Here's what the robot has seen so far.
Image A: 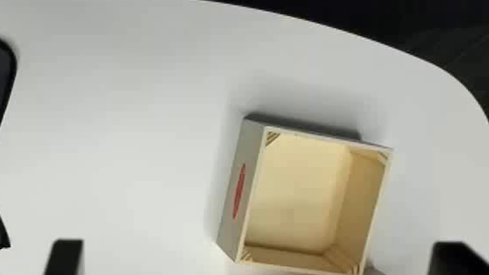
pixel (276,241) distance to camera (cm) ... 67.2
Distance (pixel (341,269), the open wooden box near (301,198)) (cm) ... 8.2
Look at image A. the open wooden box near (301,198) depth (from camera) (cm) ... 67.5
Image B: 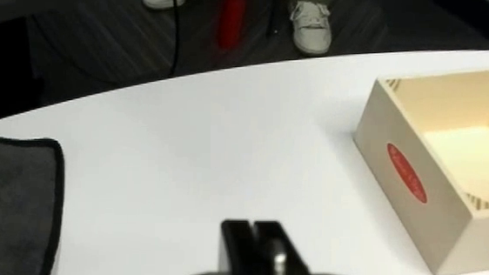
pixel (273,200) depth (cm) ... 46.1
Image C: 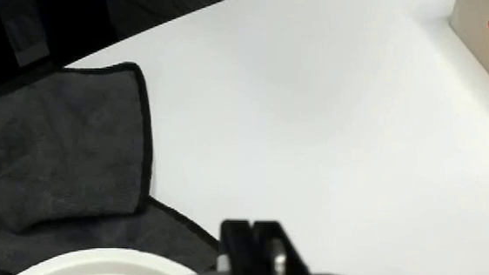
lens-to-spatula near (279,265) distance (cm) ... 14.2
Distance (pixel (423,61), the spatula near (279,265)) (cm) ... 37.4
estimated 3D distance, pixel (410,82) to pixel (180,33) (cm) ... 17.7
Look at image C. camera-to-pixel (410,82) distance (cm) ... 47.6
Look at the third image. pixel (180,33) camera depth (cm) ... 52.2
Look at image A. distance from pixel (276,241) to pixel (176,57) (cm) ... 21.6
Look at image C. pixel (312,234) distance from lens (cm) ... 39.3
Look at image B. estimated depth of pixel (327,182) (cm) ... 48.1
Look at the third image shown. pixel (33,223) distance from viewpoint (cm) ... 37.3
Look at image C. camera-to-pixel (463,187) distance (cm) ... 41.5
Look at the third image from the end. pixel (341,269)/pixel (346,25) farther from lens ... pixel (346,25)
